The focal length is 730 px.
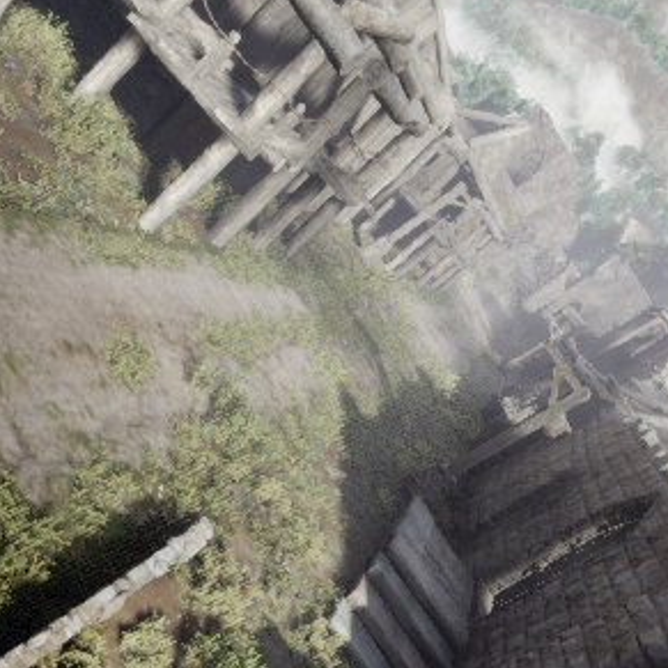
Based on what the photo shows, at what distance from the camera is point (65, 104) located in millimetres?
13610

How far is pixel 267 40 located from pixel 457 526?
468 inches

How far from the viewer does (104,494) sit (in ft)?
27.8

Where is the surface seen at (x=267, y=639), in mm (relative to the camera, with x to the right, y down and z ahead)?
(-896, 4155, 9447)

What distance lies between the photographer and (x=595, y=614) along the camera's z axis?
1089cm

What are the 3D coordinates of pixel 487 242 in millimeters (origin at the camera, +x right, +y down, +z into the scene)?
(9520, -5263, 46124)

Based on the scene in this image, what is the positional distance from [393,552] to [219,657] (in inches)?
209

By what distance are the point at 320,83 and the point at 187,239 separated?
251 inches

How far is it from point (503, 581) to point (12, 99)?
1275cm

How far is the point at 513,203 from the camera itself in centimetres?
5480

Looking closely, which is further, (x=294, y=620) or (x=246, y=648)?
(x=294, y=620)

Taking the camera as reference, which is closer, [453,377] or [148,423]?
[148,423]

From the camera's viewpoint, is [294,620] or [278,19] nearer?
[294,620]

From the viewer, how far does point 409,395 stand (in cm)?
2252

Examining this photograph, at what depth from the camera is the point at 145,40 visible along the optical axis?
13.8 metres

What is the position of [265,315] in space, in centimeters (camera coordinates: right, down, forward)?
(-139, -26, 1554)

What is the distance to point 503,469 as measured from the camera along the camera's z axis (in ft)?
72.1

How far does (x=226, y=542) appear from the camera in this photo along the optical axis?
10047mm

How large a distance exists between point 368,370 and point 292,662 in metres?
11.1

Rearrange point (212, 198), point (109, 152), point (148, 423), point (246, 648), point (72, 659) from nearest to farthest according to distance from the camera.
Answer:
1. point (72, 659)
2. point (246, 648)
3. point (148, 423)
4. point (109, 152)
5. point (212, 198)

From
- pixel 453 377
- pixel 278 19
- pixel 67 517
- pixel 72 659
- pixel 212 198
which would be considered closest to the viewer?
pixel 72 659

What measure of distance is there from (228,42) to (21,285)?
6.14 meters

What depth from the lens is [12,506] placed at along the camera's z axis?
7321mm
